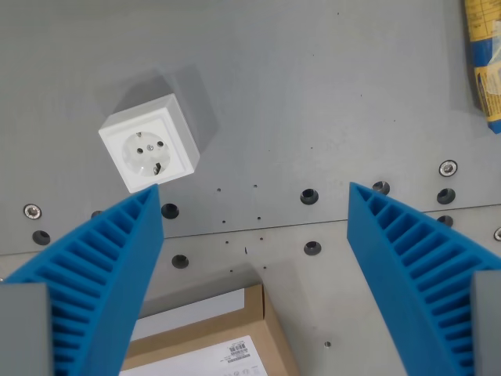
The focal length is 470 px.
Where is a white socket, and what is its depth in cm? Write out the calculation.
Pixel: (146, 137)
Edges: (112, 157), (189, 130)
Size in the image = √((189 - 112)² + (157 - 130)²) = 82 px
Actual size ≈ 7.0 cm
Distance = focal length · actual size / size in the image = 470 · 7.0 / 82 = 40.1 cm
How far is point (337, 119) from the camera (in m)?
0.434
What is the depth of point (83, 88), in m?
0.419
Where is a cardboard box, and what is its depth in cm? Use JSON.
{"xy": [228, 334], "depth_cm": 46.2}
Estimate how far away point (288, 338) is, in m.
0.547
